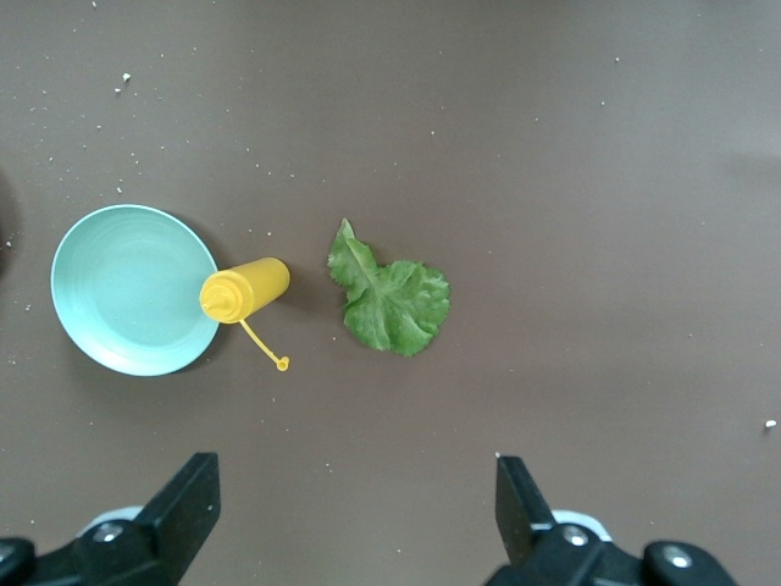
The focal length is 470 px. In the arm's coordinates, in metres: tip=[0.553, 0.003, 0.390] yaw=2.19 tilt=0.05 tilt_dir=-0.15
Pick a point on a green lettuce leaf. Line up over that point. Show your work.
Green lettuce leaf: at (397, 308)
Where the gripper would land: (393, 296)
Offset right in the picture ≈ 0.003 m
Offset up in the picture ≈ -0.015 m
Picture right, in the arm's axes = (cos(yaw), sin(yaw)) = (cos(2.19), sin(2.19)) = (-0.580, 0.814)
Picture up, in the arm's axes = (-sin(yaw), cos(yaw)) = (-0.814, -0.580)
Move = offset right · picture right + offset up · picture up = 0.003 · (-0.580, 0.814) + (-0.015) · (-0.814, -0.580) = (0.010, 0.011) m
Goal = tip + move = (0.553, 0.003) + (0.010, 0.011) = (0.563, 0.014) m
Distance to move = √(0.010² + 0.011²) = 0.015 m
Lined up to begin with (within 0.02 m)? 0.015 < 0.02, so yes
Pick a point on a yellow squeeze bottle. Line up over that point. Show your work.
Yellow squeeze bottle: at (237, 292)
Where the gripper would land: (393, 296)
Offset right in the picture ≈ -0.130 m
Offset up in the picture ≈ 0.026 m
Picture right, in the arm's axes = (cos(yaw), sin(yaw)) = (cos(2.19), sin(2.19)) = (-0.580, 0.814)
Picture up, in the arm's axes = (-sin(yaw), cos(yaw)) = (-0.814, -0.580)
Move = offset right · picture right + offset up · picture up = -0.130 · (-0.580, 0.814) + 0.026 · (-0.814, -0.580) = (0.054, -0.121) m
Goal = tip + move = (0.553, 0.003) + (0.054, -0.121) = (0.607, -0.118) m
Distance to move = √(0.054² + (-0.121)²) = 0.133 m
Lined up to begin with (within 0.02 m)? 0.133 ≥ 0.02, so no
